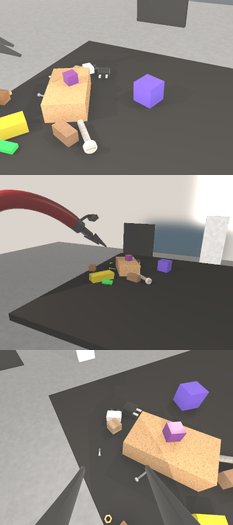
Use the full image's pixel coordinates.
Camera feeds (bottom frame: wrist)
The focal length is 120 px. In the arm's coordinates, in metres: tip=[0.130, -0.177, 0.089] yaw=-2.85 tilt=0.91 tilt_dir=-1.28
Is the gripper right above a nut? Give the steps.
Nut: at (105, 518)
Where the gripper would land if lowered straight down: (116, 490)
Error right in the picture ≈ -0.022 m
Error up in the picture ≈ -0.051 m
Picture right, in the arm's axes = (cos(yaw), sin(yaw)) = (cos(-2.85), sin(-2.85)) = (-0.958, -0.287)
Picture up, in the arm's axes = (-sin(yaw), cos(yaw)) = (0.287, -0.958)
Move = error right × picture right + error up × picture up = -0.022 × (-0.958, -0.287) + (-0.051) × (0.287, -0.958) = (0.006, 0.055) m
Goal = tip + move = (0.130, -0.177) + (0.006, 0.055) = (0.136, -0.122) m
Distance to move = √(0.006² + 0.055²) = 0.055 m
Lined up (within 0.02 m)? 0.055 ≥ 0.02, so no
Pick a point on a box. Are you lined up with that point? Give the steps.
Box: at (174, 457)
Where the gripper would land if lowered straight down: (116, 490)
Error right in the picture ≈ 0.120 m
Error up in the picture ≈ 0.048 m
Picture right, in the arm's axes = (cos(yaw), sin(yaw)) = (cos(-2.85), sin(-2.85)) = (-0.958, -0.287)
Picture up, in the arm's axes = (-sin(yaw), cos(yaw)) = (0.287, -0.958)
Move = error right × picture right + error up × picture up = 0.120 × (-0.958, -0.287) + 0.048 × (0.287, -0.958) = (-0.101, -0.080) m
Goal = tip + move = (0.130, -0.177) + (-0.101, -0.080) = (0.029, -0.257) m
Distance to move = √((-0.101)² + (-0.080)²) = 0.129 m
Lined up (within 0.02 m)? 0.129 ≥ 0.02, so no
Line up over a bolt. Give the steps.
Bolt: at (139, 476)
Where the gripper would land if lowered straight down: (116, 490)
Error right in the picture ≈ 0.055 m
Error up in the picture ≈ 0.026 m
Picture right, in the arm's axes = (cos(yaw), sin(yaw)) = (cos(-2.85), sin(-2.85)) = (-0.958, -0.287)
Picture up, in the arm's axes = (-sin(yaw), cos(yaw)) = (0.287, -0.958)
Move = error right × picture right + error up × picture up = 0.055 × (-0.958, -0.287) + 0.026 × (0.287, -0.958) = (-0.045, -0.041) m
Goal = tip + move = (0.130, -0.177) + (-0.045, -0.041) = (0.085, -0.218) m
Distance to move = √((-0.045)² + (-0.041)²) = 0.061 m
Lined up already (within 0.02 m)? 0.061 ≥ 0.02, so no
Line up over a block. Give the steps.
Block: at (173, 431)
Where the gripper would land if lowered straight down: (116, 490)
Error right in the picture ≈ 0.118 m
Error up in the picture ≈ 0.088 m
Picture right, in the arm's axes = (cos(yaw), sin(yaw)) = (cos(-2.85), sin(-2.85)) = (-0.958, -0.287)
Picture up, in the arm's axes = (-sin(yaw), cos(yaw)) = (0.287, -0.958)
Move = error right × picture right + error up × picture up = 0.118 × (-0.958, -0.287) + 0.088 × (0.287, -0.958) = (-0.088, -0.118) m
Goal = tip + move = (0.130, -0.177) + (-0.088, -0.118) = (0.042, -0.295) m
Distance to move = √((-0.088)² + (-0.118)²) = 0.147 m
Lined up already (within 0.02 m)? 0.147 ≥ 0.02, so no
